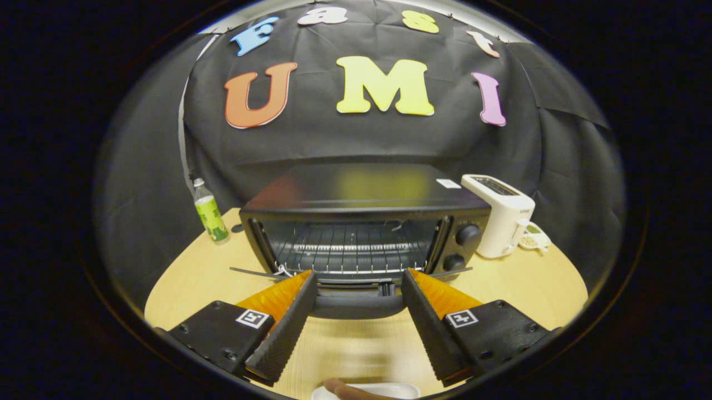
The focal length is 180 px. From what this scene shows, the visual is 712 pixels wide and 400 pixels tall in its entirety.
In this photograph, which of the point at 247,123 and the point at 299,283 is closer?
the point at 299,283

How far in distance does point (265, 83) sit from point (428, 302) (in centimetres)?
73.9

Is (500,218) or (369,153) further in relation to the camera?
(369,153)

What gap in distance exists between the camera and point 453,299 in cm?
8.6

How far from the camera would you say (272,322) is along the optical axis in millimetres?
65

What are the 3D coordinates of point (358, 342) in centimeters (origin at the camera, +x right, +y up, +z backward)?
(-0.3, -22.3, -19.1)

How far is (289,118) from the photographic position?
0.475 meters

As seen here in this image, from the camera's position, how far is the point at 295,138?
50.1 cm

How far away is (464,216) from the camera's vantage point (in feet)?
0.637

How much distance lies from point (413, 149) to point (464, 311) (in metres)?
0.546

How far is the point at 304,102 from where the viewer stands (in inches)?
18.08

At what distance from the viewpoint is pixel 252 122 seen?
466 millimetres

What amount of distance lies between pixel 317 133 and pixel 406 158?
0.938 ft

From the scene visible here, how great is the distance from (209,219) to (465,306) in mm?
504

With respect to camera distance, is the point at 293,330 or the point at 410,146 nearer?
the point at 293,330

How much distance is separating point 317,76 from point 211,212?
1.821 feet

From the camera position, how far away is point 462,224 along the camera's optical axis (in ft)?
0.650

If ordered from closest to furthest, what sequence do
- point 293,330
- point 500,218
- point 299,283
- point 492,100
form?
point 293,330, point 299,283, point 500,218, point 492,100

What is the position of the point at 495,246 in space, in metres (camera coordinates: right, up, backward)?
(0.270, -0.091, -0.282)

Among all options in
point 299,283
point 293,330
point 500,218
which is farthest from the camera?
point 500,218

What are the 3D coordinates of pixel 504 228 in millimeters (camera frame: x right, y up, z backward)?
(274, -46, -264)

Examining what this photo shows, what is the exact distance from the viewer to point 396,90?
1.505 feet

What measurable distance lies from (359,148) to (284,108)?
292 millimetres
